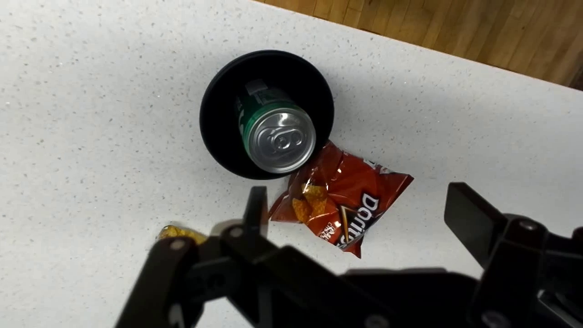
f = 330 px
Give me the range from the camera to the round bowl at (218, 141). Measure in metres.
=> It's 0.308 m away.
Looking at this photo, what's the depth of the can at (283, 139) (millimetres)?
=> That's 256 mm.
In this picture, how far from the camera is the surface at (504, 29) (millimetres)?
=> 1374 mm or so.
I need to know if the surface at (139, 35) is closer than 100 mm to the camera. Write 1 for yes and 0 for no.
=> 0
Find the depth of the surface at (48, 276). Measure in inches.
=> The depth is 15.6 in.
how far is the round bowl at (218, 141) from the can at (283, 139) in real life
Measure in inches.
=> Straight line: 3.1 in.
